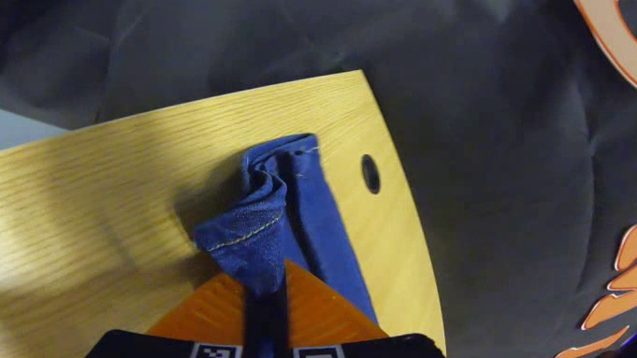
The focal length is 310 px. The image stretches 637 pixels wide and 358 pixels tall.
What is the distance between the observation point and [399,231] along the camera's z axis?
47.6 centimetres

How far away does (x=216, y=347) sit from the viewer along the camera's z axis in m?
0.069

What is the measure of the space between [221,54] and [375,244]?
0.436m

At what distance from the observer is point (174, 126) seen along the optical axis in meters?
0.162

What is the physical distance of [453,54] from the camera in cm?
40.0

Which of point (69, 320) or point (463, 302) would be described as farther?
point (463, 302)

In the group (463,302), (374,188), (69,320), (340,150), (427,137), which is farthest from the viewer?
(463,302)

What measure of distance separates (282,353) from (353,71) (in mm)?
465

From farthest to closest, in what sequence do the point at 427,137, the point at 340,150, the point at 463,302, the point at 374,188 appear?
the point at 463,302
the point at 427,137
the point at 374,188
the point at 340,150

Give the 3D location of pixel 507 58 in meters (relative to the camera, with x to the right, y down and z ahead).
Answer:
(0.304, -0.191, 0.356)

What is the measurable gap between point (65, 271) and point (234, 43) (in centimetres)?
47.9

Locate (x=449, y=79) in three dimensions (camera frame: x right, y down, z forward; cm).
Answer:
(21.9, -17.1, 42.5)

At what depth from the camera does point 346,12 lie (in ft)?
1.338

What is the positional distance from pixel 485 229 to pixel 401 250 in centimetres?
19.5

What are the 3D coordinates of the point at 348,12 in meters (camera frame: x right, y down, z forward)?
(0.059, -0.299, 0.408)

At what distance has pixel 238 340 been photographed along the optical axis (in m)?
0.077

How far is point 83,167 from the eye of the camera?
11.2 cm

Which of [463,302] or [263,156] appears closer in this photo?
[263,156]

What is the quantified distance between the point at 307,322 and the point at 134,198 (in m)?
0.111

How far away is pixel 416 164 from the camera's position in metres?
0.534

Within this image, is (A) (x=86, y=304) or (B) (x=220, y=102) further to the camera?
(B) (x=220, y=102)

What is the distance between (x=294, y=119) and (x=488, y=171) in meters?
0.380

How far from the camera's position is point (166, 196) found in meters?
0.151
